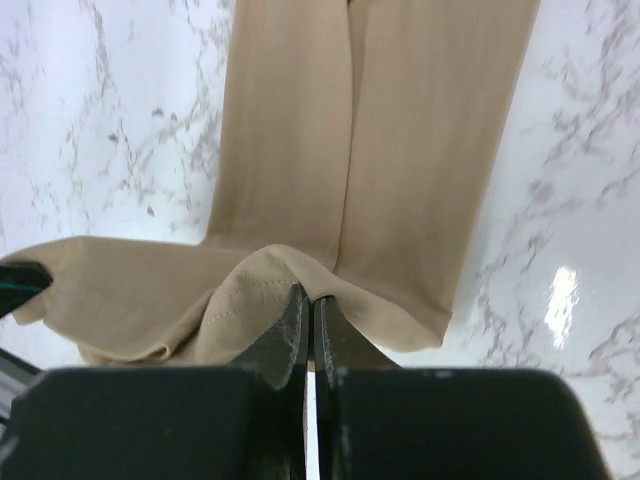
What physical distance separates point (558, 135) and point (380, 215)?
0.382 feet

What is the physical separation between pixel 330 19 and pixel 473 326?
0.24 meters

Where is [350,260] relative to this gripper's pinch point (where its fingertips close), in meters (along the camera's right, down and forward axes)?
(0.025, -0.007, 0.132)

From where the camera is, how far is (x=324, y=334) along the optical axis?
97 millimetres

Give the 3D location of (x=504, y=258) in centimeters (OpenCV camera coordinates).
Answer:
(11.7, 1.1, 24.4)

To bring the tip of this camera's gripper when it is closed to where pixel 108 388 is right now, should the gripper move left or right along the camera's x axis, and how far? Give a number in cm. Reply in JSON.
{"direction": "left", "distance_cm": 1.6}

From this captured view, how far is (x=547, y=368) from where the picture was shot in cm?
23.8

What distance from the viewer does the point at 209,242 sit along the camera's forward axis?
1.090 feet

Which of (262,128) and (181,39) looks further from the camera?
(181,39)

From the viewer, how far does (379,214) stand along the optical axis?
0.27m

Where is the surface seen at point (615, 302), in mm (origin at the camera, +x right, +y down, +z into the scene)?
(170, 35, 221)

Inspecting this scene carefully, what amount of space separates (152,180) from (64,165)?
0.437 ft

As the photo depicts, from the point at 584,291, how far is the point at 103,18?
47.0cm

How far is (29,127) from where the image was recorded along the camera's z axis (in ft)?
1.45

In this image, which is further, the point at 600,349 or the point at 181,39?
the point at 181,39

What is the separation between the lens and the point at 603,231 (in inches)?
8.72

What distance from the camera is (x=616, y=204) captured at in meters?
0.22

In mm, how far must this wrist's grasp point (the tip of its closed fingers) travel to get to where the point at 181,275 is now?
97

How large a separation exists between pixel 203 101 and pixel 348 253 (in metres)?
0.18

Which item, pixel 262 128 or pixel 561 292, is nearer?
pixel 561 292

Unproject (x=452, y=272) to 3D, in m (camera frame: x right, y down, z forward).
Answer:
(0.088, 0.021, 0.256)

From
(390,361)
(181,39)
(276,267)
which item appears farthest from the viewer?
(181,39)

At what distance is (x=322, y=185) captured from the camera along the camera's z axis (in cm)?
28.5

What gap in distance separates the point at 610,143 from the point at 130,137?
0.38 metres

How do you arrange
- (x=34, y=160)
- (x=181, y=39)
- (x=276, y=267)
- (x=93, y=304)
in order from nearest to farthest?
(x=276, y=267), (x=93, y=304), (x=181, y=39), (x=34, y=160)

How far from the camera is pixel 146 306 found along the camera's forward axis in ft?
0.66

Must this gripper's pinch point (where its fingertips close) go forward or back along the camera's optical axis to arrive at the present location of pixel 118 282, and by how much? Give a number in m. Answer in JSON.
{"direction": "forward", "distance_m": 0.057}
